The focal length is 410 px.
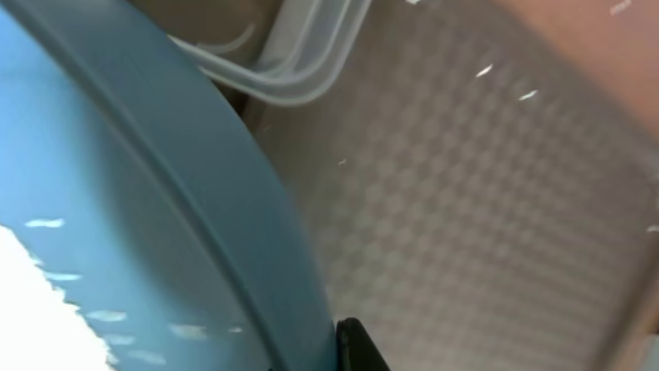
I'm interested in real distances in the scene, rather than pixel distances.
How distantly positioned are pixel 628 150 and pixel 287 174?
0.30 metres

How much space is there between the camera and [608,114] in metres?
0.33

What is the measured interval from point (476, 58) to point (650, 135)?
20.9 centimetres

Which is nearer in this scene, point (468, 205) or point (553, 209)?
point (468, 205)

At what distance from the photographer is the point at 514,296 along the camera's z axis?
1.093 feet

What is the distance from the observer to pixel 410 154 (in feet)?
0.87

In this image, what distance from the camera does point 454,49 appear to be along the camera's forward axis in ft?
0.85

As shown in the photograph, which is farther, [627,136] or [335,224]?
[627,136]

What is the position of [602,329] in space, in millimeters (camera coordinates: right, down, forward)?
(268, 141, 393)

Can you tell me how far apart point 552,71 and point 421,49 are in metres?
0.11

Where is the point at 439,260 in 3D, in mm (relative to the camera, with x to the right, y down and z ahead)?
(80, 54, 294)

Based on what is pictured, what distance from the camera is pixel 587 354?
39.4 centimetres

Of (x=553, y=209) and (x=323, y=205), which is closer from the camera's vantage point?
(x=323, y=205)

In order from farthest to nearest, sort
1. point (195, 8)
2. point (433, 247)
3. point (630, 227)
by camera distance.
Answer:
point (630, 227) > point (433, 247) > point (195, 8)

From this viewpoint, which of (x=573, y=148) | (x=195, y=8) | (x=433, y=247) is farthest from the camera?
(x=573, y=148)

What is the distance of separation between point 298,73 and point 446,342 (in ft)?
0.76

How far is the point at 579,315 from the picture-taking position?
0.37m

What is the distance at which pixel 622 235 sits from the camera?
371mm

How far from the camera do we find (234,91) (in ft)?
0.70

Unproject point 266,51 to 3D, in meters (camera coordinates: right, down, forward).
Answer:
(-0.034, -0.071, 0.217)

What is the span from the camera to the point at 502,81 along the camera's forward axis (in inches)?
11.01

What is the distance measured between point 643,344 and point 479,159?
319mm

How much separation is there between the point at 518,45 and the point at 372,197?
14.6cm
